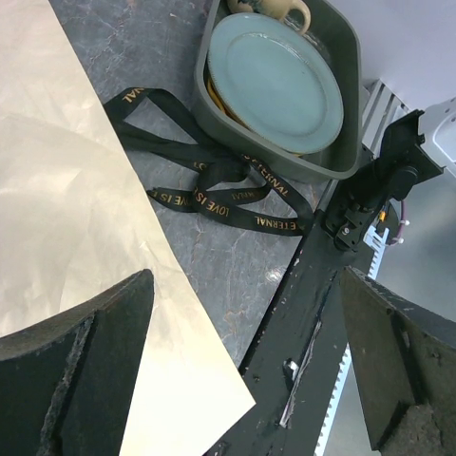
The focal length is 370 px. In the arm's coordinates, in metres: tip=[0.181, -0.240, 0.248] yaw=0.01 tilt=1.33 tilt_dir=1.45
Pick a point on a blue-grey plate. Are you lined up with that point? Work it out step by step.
Blue-grey plate: pixel (271, 78)
Going straight down, the gripper lands at: (123, 344)
Error right in the image ~ 0.147 m
Error up in the image ~ 0.364 m
Image right, in the arm's axes = (cos(yaw), sin(yaw)) = (cos(0.01), sin(0.01)) = (1.000, 0.010)
Image up, in the arm's axes = (-sin(yaw), cos(yaw)) = (-0.010, 1.000)
Move = error right * image right + error up * image up = 0.147 * (1.000, 0.010) + 0.364 * (-0.010, 1.000) = (0.143, 0.365) m
Goal = tip + move = (0.181, -0.240) + (0.143, 0.365) = (0.324, 0.125) m
Length of the move = sqrt(0.143**2 + 0.365**2) = 0.392 m
Lined up (within 0.02 m)? 0.392 >= 0.02, so no
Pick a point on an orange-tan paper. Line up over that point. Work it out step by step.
Orange-tan paper: pixel (49, 220)
Going straight down, the gripper lands at: (123, 344)
Error right in the image ~ -0.082 m
Error up in the image ~ 0.104 m
Image right, in the arm's axes = (cos(yaw), sin(yaw)) = (cos(0.01), sin(0.01)) = (1.000, 0.010)
Image up, in the arm's axes = (-sin(yaw), cos(yaw)) = (-0.010, 1.000)
Move = error right * image right + error up * image up = -0.082 * (1.000, 0.010) + 0.104 * (-0.010, 1.000) = (-0.083, 0.103) m
Goal = tip + move = (0.181, -0.240) + (-0.083, 0.103) = (0.098, -0.137) m
Length of the move = sqrt((-0.083)**2 + 0.103**2) = 0.132 m
Lined up before the move (within 0.02 m)? 0.132 >= 0.02, so no
